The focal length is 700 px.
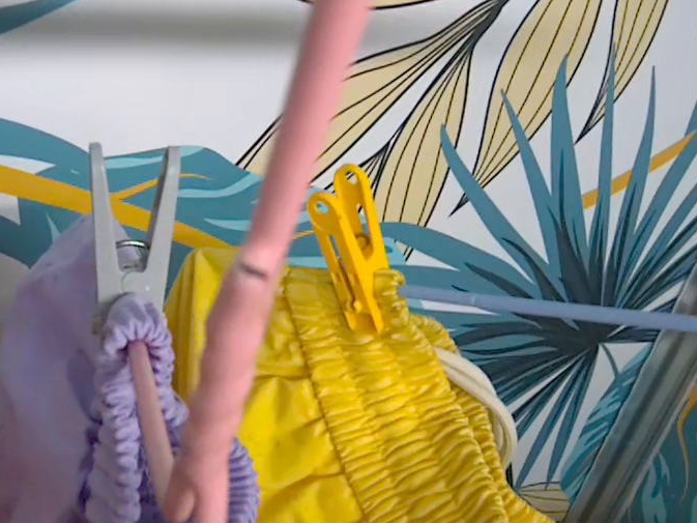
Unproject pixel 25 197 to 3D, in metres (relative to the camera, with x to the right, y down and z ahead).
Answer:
(-0.167, -0.031, 0.331)

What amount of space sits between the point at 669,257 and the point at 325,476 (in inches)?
22.50

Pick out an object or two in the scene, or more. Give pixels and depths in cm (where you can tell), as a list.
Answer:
- grey clothespin (131, 254)
- yellow clothespin (352, 248): 25.7 cm

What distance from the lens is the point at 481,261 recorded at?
23.24 inches

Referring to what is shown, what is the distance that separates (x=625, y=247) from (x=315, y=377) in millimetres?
498

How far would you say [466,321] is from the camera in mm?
616

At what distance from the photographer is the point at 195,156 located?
0.386m

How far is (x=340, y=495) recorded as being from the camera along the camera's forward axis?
26.2cm

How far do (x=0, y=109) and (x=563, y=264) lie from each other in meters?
0.493

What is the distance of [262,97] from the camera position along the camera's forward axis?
39.7 cm

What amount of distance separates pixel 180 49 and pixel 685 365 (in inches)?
25.41

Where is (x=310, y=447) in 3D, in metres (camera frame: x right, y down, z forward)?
(-0.017, 0.065, 0.267)

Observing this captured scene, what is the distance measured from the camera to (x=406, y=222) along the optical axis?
0.520 meters

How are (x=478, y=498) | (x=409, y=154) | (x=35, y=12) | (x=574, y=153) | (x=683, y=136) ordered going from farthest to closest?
(x=683, y=136)
(x=574, y=153)
(x=409, y=154)
(x=35, y=12)
(x=478, y=498)

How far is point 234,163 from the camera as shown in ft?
1.329

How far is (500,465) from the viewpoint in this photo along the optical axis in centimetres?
26.6

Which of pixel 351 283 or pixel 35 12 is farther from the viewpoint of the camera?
pixel 35 12
